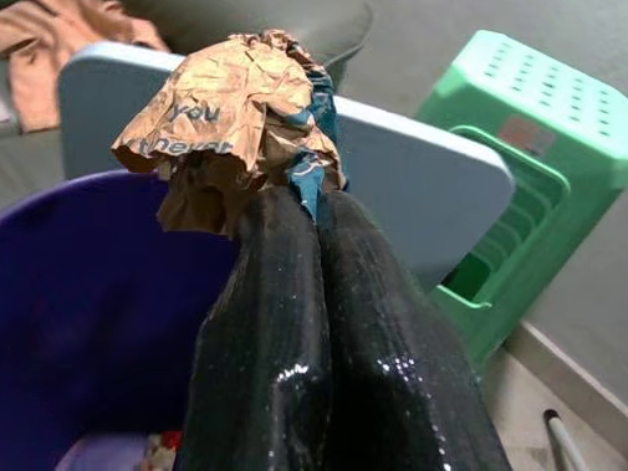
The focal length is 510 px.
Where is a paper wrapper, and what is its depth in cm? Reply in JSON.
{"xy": [226, 123], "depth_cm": 10.9}
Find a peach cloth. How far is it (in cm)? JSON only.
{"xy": [59, 20], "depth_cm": 73.8}
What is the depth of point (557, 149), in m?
0.616
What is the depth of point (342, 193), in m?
0.103
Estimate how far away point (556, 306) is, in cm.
100.3
